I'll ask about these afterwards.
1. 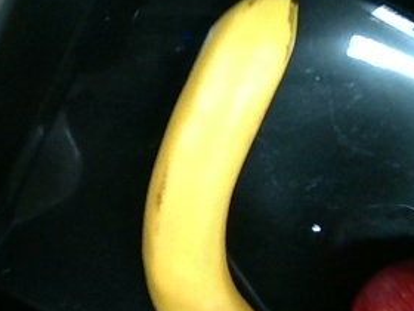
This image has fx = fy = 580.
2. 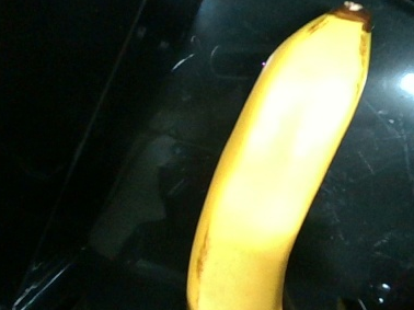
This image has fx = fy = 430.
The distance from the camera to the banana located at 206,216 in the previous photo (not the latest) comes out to 25.2 centimeters.
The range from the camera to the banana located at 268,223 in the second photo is 14.2 centimeters.
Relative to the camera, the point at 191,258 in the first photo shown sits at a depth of 25.6 centimeters.
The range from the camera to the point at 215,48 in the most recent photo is 17.6 centimeters.
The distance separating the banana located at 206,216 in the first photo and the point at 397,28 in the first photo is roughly 12.3 centimeters.
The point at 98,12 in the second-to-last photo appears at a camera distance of 27.3 centimeters.
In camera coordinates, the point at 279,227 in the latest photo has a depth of 14.3 centimeters.
